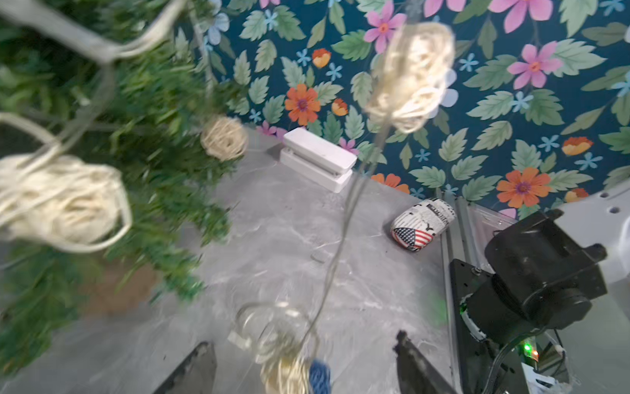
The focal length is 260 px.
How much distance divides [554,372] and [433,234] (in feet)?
0.661

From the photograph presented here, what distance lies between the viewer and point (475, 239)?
48.6cm

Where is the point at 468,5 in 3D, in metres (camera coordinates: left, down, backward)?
(-0.243, -0.283, -0.426)

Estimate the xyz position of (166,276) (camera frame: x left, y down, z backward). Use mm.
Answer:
(94, 47, -159)

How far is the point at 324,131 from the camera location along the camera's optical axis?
633mm

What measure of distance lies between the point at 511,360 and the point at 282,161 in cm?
44.8

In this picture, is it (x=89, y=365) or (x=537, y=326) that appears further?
(x=537, y=326)

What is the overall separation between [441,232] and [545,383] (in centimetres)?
21.4

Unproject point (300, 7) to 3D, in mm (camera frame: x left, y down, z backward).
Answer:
(30, -355, -532)

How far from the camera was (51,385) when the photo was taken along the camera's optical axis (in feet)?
0.635

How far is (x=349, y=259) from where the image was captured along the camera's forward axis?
378 millimetres

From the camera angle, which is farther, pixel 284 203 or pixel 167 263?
pixel 284 203

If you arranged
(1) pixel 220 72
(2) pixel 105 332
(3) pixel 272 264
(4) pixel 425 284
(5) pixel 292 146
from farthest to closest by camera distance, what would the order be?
(1) pixel 220 72, (5) pixel 292 146, (4) pixel 425 284, (3) pixel 272 264, (2) pixel 105 332

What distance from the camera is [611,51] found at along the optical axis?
0.397m

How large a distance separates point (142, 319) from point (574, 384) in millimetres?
499

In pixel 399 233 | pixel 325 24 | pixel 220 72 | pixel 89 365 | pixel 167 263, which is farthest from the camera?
pixel 220 72

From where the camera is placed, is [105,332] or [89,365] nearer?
[89,365]

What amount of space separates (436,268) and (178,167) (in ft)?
1.288

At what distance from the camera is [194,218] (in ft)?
0.540

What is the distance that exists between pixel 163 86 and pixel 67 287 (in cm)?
11.8

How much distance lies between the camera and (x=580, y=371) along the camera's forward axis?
32.1 centimetres

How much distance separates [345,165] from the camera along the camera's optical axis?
1.573 ft

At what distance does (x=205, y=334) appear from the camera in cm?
25.1
